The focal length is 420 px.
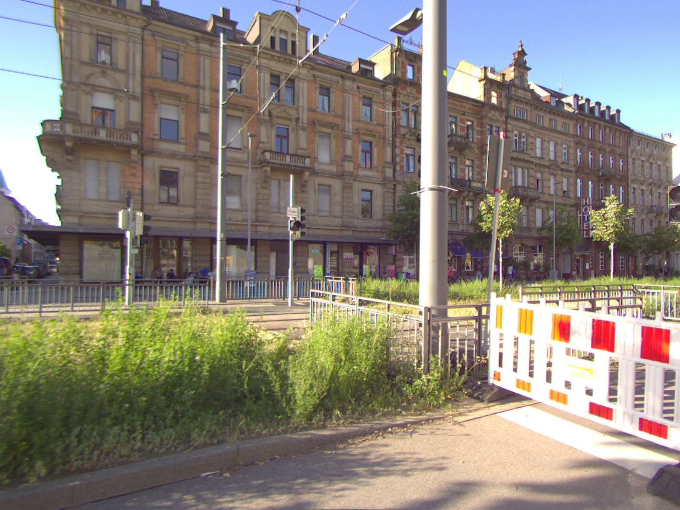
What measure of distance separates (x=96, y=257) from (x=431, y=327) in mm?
25686

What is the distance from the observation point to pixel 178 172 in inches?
1096

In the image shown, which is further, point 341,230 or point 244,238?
point 341,230

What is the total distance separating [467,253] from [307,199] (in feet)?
59.2

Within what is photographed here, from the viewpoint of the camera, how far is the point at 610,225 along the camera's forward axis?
83.5ft

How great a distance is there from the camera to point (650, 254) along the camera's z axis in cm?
5710

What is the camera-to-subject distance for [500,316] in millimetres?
4575

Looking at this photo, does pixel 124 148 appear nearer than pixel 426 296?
No

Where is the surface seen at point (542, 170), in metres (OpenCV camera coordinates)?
(22.59, -9.06, 45.81)

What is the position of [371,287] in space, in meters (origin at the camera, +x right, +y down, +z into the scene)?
(1.35, 1.30, 17.58)

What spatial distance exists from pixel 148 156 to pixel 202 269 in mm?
7652

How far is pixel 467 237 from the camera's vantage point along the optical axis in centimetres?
3507

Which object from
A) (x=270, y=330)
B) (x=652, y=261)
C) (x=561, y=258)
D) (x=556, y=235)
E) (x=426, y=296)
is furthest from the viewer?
(x=652, y=261)

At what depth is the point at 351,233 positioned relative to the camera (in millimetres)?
33849

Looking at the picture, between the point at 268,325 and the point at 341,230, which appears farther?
the point at 341,230

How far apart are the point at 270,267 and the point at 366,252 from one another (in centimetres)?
1003

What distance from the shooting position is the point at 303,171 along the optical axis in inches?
1219

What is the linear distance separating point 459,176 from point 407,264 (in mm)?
10247

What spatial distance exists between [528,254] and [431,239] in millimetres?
43284

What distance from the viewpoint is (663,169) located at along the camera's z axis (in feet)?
196

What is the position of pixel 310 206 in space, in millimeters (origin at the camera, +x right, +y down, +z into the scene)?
(-2263, -3567, 32370)

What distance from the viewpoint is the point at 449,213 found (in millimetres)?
39497

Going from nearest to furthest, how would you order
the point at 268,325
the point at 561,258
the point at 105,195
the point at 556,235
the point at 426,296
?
the point at 426,296
the point at 268,325
the point at 105,195
the point at 556,235
the point at 561,258
